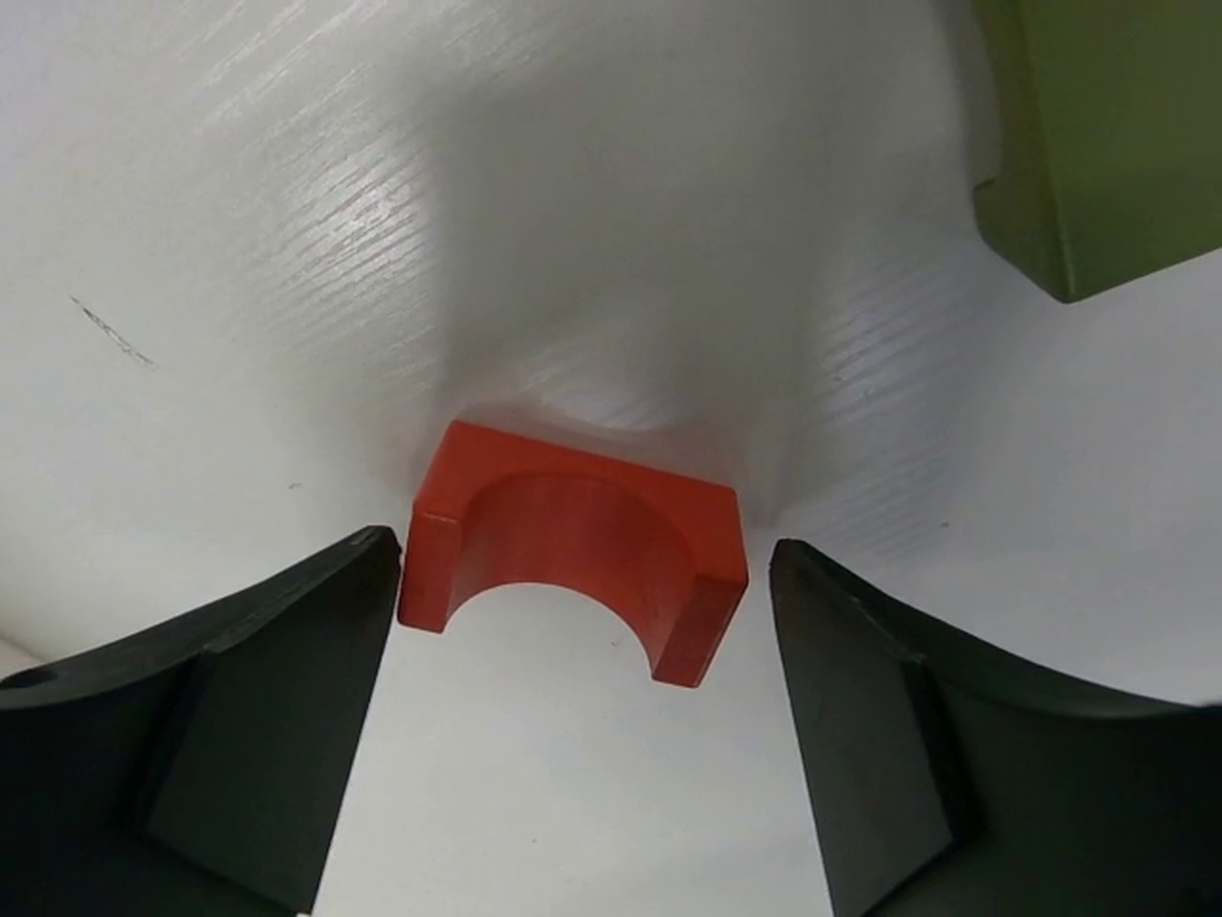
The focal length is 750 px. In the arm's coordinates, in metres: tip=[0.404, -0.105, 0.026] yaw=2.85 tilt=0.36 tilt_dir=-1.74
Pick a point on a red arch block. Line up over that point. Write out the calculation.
Red arch block: at (510, 507)
Spot straight below the gripper: (580, 549)
Error right in the image: about -0.012 m
Error up in the image: about 0.012 m
Image right, in the arm's axes = (cos(yaw), sin(yaw)) = (cos(2.85), sin(2.85)) = (-0.958, 0.287)
Image up, in the arm's axes = (-sin(yaw), cos(yaw)) = (-0.287, -0.958)
Move = error right * image right + error up * image up = -0.012 * (-0.958, 0.287) + 0.012 * (-0.287, -0.958) = (0.008, -0.015) m
New position = tip + move = (0.404, -0.105) + (0.008, -0.015) = (0.412, -0.120) m
Distance to move = sqrt(0.008^2 + (-0.015)^2) = 0.017 m
Lined up before the move (within 0.02 m)? 0.017 < 0.02, so yes
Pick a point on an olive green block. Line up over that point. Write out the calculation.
Olive green block: at (1104, 195)
Spot straight below the gripper: (580, 549)
Error right in the image: about 0.069 m
Error up in the image: about 0.072 m
Image right, in the arm's axes = (cos(yaw), sin(yaw)) = (cos(2.85), sin(2.85)) = (-0.958, 0.287)
Image up, in the arm's axes = (-sin(yaw), cos(yaw)) = (-0.287, -0.958)
Move = error right * image right + error up * image up = 0.069 * (-0.958, 0.287) + 0.072 * (-0.287, -0.958) = (-0.087, -0.049) m
New position = tip + move = (0.404, -0.105) + (-0.087, -0.049) = (0.317, -0.154) m
Distance to move = sqrt((-0.087)^2 + (-0.049)^2) = 0.100 m
Lined up before the move (within 0.02 m)? 0.100 >= 0.02, so no
